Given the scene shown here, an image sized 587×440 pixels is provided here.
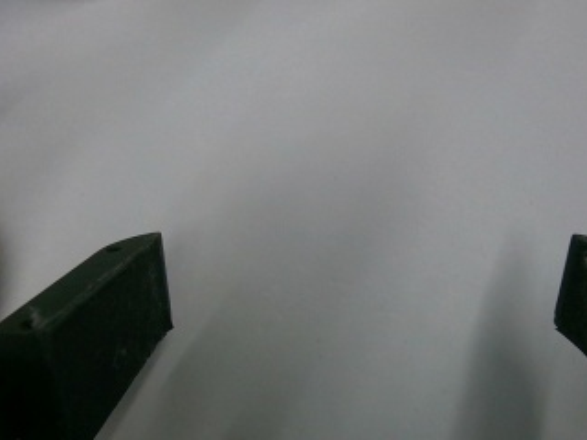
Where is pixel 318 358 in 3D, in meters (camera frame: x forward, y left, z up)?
(0.103, -0.007, -0.036)

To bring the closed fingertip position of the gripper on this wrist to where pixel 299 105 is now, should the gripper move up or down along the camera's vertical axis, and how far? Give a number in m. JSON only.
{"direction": "up", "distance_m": 0.048}

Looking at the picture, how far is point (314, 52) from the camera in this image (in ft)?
0.505

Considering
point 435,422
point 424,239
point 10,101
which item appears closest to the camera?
point 435,422

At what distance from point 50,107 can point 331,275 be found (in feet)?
0.376

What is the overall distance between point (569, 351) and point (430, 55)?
114 mm

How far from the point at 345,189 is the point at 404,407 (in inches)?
2.53

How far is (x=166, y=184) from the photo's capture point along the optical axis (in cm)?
12.9

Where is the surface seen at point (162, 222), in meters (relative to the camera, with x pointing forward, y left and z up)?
(0.123, 0.039, -0.001)

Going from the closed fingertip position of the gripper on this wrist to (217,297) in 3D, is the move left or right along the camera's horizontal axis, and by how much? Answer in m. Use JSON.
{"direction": "left", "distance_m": 0.040}

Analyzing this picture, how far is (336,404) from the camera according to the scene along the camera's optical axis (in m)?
0.097

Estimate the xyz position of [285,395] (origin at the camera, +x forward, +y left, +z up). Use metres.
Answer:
(0.099, 0.002, -0.043)

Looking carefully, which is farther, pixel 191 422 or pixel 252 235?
pixel 252 235

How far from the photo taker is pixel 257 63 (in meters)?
0.152

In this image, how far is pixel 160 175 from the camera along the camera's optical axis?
0.131 metres

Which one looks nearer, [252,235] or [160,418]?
[160,418]

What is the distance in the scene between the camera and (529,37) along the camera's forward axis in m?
0.156

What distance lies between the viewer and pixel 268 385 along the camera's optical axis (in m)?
0.100

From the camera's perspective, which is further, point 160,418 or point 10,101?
point 10,101

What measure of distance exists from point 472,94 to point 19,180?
0.513 ft

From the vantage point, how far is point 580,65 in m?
0.148

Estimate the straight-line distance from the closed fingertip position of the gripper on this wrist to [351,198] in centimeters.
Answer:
1.8

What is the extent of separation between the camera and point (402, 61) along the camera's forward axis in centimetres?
15.1

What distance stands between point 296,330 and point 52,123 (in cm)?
10.9

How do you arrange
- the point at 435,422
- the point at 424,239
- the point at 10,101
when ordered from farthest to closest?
the point at 10,101 → the point at 424,239 → the point at 435,422

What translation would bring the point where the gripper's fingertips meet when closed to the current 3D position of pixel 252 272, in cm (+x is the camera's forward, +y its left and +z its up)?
(0.2, 3.1, -0.7)

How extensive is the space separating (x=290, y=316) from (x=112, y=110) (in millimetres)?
96
